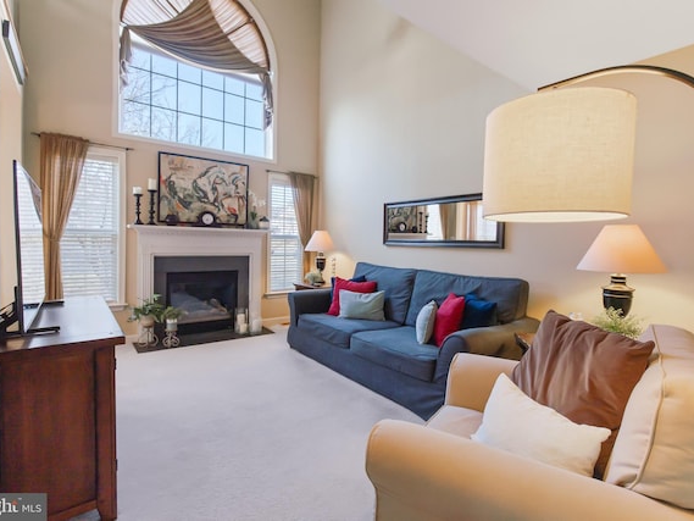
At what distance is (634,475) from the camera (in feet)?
2.89

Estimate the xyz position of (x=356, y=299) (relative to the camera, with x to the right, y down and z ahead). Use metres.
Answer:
(0.10, 0.40, 3.80)

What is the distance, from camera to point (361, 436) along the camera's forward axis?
7.76ft

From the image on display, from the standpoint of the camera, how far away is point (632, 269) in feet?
7.05

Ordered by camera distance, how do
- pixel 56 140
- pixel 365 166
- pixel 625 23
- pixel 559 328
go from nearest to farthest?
pixel 559 328
pixel 625 23
pixel 56 140
pixel 365 166

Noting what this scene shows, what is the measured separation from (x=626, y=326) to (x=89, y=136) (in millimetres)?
5068

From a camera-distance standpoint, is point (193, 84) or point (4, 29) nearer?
point (4, 29)

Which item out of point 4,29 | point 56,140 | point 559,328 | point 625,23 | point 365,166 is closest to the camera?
point 559,328

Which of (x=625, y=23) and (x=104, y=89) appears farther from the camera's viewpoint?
(x=104, y=89)

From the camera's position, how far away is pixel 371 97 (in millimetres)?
4695

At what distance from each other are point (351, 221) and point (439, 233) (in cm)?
153

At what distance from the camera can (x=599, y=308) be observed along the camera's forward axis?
2717 millimetres

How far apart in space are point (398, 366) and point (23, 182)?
94.8 inches

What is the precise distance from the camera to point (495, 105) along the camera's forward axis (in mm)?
3317

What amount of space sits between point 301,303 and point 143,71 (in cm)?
341

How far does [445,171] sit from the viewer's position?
3757mm

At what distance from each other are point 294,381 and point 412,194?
2.31 metres

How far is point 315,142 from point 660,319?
4.68 metres

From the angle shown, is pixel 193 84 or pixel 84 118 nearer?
pixel 84 118

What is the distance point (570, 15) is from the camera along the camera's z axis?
78.2 inches

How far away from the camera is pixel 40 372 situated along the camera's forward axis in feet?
4.75

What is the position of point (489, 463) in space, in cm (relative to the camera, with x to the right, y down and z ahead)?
(37, 52, 95)

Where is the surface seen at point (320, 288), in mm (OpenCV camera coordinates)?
(-340, 356, 4744)
